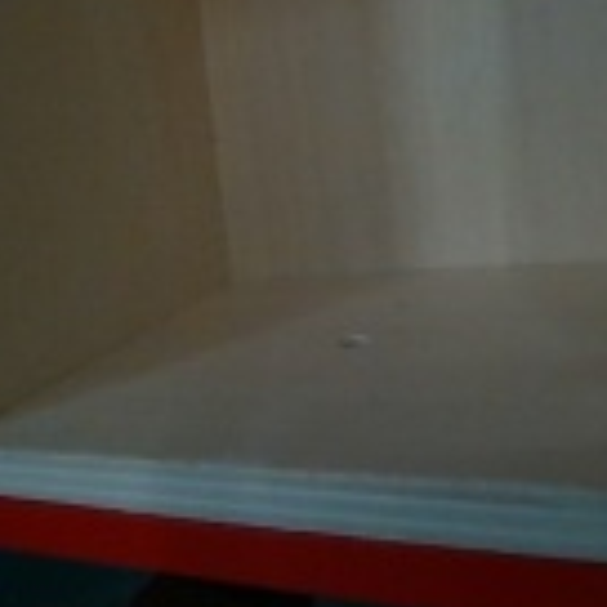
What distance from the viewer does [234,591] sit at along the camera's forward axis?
0.285 feet

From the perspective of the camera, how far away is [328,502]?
8.2 centimetres

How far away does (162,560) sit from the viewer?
0.092 metres

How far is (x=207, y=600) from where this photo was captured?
0.085m

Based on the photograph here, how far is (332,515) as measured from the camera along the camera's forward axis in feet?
0.268

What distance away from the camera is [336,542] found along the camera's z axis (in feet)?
0.268
